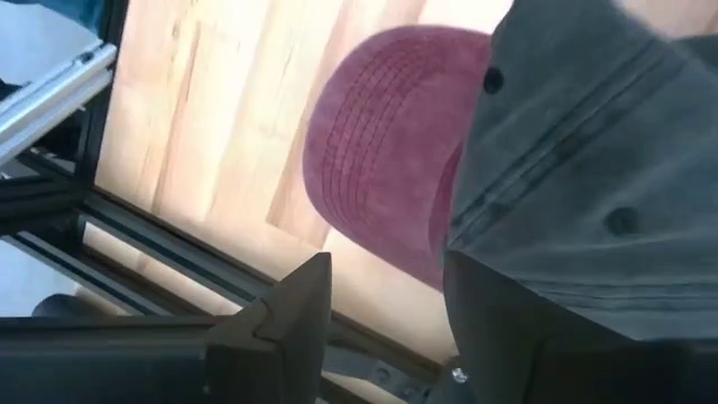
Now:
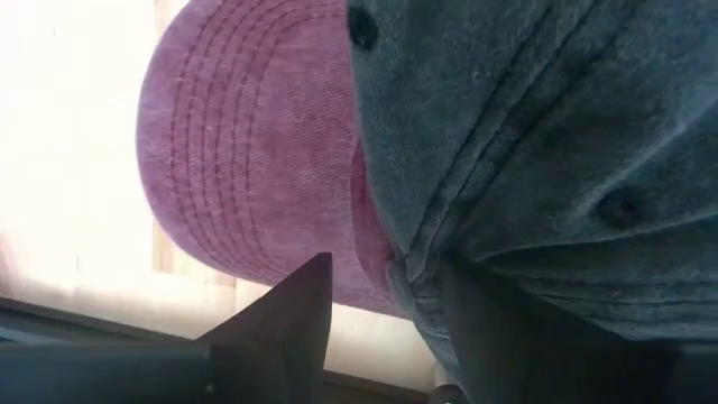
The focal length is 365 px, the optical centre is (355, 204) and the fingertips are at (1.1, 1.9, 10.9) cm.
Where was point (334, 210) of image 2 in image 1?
[424, 191]
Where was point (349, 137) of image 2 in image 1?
[449, 148]
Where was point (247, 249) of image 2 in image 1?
[354, 203]
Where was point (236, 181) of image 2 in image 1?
[367, 155]
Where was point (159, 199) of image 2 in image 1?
[313, 153]
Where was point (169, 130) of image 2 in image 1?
[336, 113]
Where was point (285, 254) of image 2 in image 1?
[379, 212]
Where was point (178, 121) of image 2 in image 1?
[344, 109]
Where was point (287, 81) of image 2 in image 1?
[420, 103]
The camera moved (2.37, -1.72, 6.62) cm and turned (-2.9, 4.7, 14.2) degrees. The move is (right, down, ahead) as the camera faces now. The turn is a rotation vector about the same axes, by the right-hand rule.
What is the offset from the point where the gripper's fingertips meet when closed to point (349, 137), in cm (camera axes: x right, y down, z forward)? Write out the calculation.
Same point in image 1: (449, 148)
Lens distortion: small
Without the rotation = (449, 148) rotated by (2.9, -4.7, -14.2) degrees = (400, 112)
Parallax in x = 400 - 349 = 51 px
Pixels from centre = 400 - 355 = 45 px
Depth = (focal length * move right - pixels from centre * move ahead) / parallax = (365 * 2.37 - 45 * 6.62) / 51 = (865.05 - 297.9) / 51 = 567.15 / 51 = 11.1 cm
Right of the camera = (x - centre x) * depth / focal length = (349 - 355) * 11.1 / 365 = -0.2 cm
Down from the camera = (y - centre y) * depth / focal length = (137 - 204) * 11.1 / 365 = -2.0 cm
From the fingertips = (right, down, depth) - fingertips = (-0.2, -2.0, 11.1) - (1.1, 1.9, 10.9) = (-1.3, -3.9, 0.2) cm
Between the fingers? no
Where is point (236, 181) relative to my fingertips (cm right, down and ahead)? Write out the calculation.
Same point in image 1: (367, 155)
Lens distortion: small
Without the rotation = (367, 155) rotated by (2.9, -4.7, -14.2) degrees = (322, 138)
Parallax in x = 322 - 236 = 86 px
Pixels from centre = 322 - 355 = -33 px
Depth = (focal length * move right - pixels from centre * move ahead) / parallax = (365 * 2.37 - (-33) * 6.62) / 86 = (865.05 - (-218.46)) / 86 = 1083.51 / 86 = 12.6 cm
Right of the camera = (x - centre x) * depth / focal length = (236 - 355) * 12.6 / 365 = -4.1 cm
Down from the camera = (y - centre y) * depth / focal length = (181 - 204) * 12.6 / 365 = -0.8 cm
From the fingertips = (right, down, depth) - fingertips = (-4.1, -0.8, 12.6) - (1.1, 1.9, 10.9) = (-5.2, -2.7, 1.7) cm
Between the fingers? no
